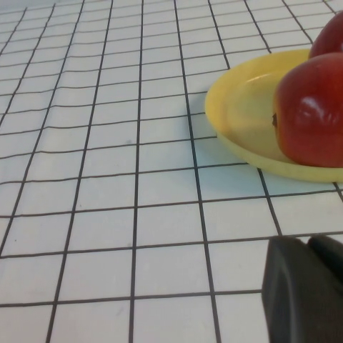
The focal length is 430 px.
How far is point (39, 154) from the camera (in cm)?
39.4
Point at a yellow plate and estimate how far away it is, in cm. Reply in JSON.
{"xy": [237, 115], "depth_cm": 38.9}
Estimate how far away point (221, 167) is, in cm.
34.0
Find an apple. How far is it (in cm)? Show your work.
Location: (322, 110)
Endpoints: (319, 54), (319, 166)
Size in pixels = 166 - 54 = 112 px
Physical size ≈ 7.5 cm
Depth = focal length · physical size / size in pixels = 430 · 7.5 / 112 = 28.8 cm
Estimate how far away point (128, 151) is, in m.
0.376
